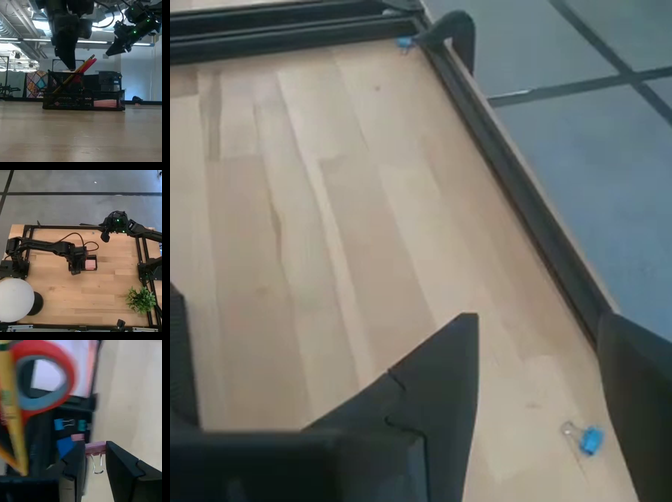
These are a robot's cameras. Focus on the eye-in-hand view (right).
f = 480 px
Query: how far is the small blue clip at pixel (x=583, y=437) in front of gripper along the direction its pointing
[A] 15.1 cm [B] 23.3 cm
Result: A
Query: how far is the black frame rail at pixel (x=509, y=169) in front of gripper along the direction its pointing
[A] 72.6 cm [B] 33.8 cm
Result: B
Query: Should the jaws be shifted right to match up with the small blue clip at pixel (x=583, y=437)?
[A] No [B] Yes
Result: B
